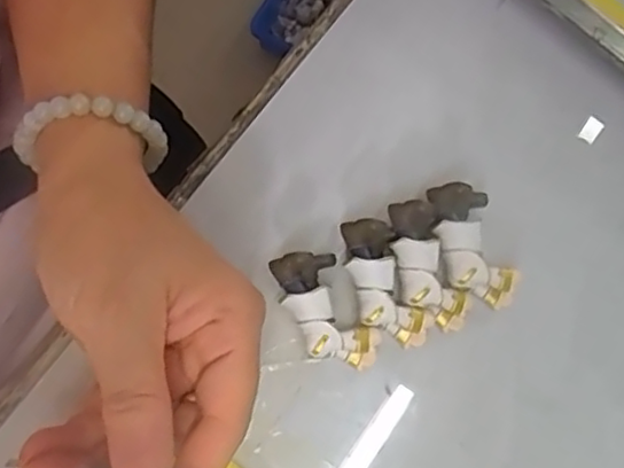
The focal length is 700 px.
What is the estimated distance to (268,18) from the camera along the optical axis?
1.142 metres

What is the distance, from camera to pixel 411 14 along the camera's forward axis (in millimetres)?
305

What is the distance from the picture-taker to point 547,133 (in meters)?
0.288

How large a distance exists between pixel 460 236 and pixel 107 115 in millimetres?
135

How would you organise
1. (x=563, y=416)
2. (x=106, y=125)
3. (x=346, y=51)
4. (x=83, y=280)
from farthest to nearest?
(x=346, y=51)
(x=563, y=416)
(x=106, y=125)
(x=83, y=280)

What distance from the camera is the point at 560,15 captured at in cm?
28.9

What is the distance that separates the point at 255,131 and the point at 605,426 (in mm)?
179

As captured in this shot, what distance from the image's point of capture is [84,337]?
0.694 feet

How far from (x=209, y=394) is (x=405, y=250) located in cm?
9.1

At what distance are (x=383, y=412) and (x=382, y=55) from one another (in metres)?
0.149

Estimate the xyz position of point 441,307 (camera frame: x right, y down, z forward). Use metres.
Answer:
(0.048, 0.028, 0.265)

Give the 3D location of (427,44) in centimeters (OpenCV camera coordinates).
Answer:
(4.9, -8.1, 30.3)

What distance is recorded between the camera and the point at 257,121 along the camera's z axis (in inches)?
11.46

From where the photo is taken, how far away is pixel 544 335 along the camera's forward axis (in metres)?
0.278

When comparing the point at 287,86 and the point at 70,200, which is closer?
the point at 70,200

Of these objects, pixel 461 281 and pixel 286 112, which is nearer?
pixel 461 281

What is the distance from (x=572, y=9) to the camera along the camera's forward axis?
0.942ft

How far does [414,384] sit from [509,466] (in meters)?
0.046

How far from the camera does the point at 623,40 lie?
28.3 centimetres

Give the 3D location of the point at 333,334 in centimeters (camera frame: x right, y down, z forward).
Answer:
(0.8, 3.6, 25.3)

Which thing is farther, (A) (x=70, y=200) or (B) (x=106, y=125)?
(B) (x=106, y=125)

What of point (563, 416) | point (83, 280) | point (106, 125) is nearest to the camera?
point (83, 280)

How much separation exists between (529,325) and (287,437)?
0.103 meters
